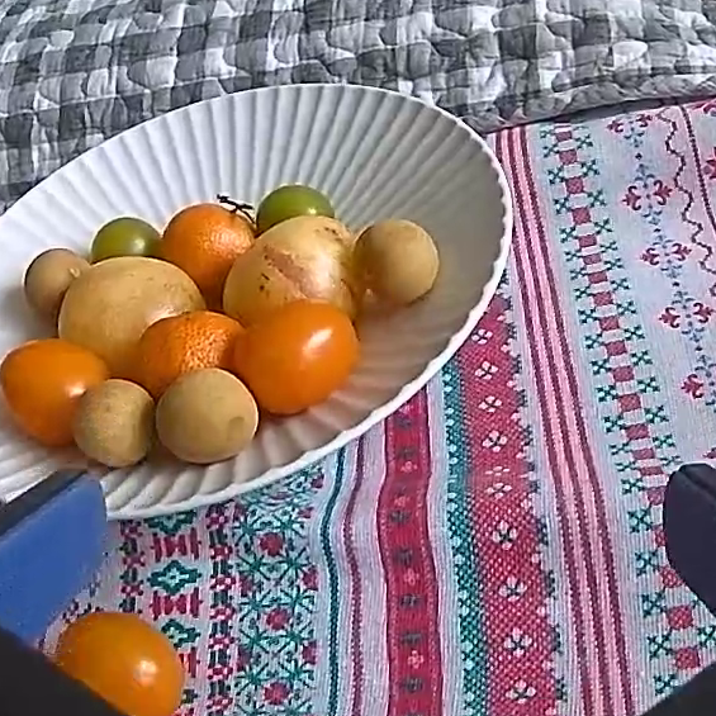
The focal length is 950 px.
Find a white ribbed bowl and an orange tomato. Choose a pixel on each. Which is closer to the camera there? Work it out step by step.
White ribbed bowl: pixel (388, 155), depth ≈ 35.4 cm
Orange tomato: pixel (297, 355), depth ≈ 26.4 cm
Compare the depths: 26.4 < 35.4
Closer: orange tomato
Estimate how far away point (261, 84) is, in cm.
41.6
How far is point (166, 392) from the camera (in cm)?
25.6
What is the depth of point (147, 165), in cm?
38.8
